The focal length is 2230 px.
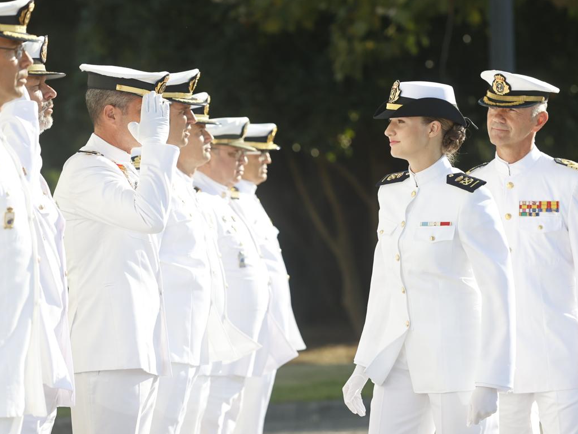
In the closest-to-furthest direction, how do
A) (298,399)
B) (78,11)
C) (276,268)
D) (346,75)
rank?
(276,268), (298,399), (346,75), (78,11)

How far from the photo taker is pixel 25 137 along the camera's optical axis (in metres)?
8.13

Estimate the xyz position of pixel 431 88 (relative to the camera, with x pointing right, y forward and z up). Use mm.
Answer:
(610, 9551, 551)

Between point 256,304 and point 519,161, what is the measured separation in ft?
10.4

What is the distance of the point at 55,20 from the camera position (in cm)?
3247

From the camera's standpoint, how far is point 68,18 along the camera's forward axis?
32.6 metres

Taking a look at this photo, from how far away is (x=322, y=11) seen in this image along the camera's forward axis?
25900 millimetres

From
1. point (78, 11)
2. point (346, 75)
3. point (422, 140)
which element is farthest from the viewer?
point (78, 11)

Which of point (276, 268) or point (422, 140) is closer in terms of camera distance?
point (422, 140)

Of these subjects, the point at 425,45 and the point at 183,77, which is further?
the point at 425,45

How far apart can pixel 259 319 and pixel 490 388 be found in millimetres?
4959

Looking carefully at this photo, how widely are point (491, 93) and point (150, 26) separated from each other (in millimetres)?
16179

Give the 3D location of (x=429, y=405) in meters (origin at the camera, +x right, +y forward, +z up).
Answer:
(0.58, 9.13, -0.77)

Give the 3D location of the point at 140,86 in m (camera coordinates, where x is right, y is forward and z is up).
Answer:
(-0.63, 9.50, 0.55)

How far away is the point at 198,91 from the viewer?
84.9 feet

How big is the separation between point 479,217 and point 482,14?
1630cm

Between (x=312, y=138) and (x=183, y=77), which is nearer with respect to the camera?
(x=183, y=77)

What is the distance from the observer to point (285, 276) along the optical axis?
1512cm

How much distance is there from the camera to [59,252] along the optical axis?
818cm

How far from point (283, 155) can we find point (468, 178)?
23.0 metres

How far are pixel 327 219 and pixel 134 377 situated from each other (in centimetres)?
2589

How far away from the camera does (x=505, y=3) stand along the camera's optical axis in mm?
19419

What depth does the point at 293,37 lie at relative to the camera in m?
27.3
